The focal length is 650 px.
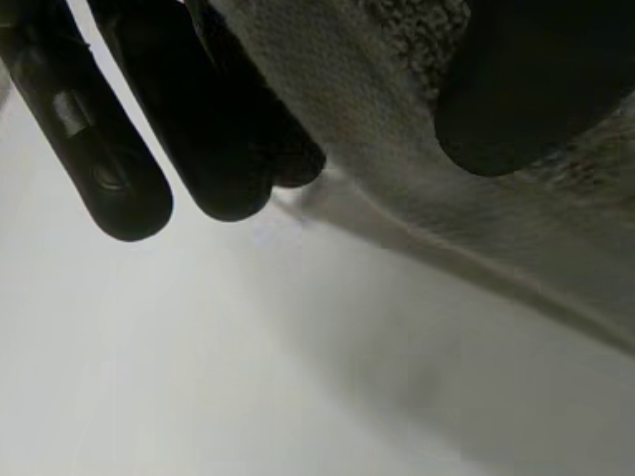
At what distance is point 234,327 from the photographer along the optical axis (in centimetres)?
28.7

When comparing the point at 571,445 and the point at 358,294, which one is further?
the point at 358,294

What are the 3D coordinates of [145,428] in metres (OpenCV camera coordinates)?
(-0.081, 0.089, 0.304)

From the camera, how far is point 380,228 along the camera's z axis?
250mm

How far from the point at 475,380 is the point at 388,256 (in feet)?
0.196

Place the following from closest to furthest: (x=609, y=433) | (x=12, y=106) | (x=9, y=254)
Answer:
(x=609, y=433)
(x=9, y=254)
(x=12, y=106)

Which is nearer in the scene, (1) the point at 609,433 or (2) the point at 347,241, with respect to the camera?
(1) the point at 609,433

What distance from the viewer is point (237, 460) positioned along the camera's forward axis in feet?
0.843

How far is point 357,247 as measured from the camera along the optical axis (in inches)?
10.03

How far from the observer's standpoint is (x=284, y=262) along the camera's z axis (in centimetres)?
28.0

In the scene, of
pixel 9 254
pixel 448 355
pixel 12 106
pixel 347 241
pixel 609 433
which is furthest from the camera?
pixel 12 106

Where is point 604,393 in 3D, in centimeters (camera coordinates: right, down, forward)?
(7.7, 4.2, 17.5)

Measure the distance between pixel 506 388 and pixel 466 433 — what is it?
0.060 ft

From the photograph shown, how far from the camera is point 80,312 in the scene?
0.383 meters

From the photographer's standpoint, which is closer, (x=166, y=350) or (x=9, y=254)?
(x=166, y=350)

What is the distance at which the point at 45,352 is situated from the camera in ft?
1.300

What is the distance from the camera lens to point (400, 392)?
0.218 m

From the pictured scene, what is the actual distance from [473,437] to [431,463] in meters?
0.016

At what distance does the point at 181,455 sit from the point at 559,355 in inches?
6.64

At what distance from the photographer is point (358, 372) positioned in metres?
0.232

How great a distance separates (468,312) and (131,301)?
203mm

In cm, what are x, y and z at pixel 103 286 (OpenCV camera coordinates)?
(-12.4, 2.8, 37.6)
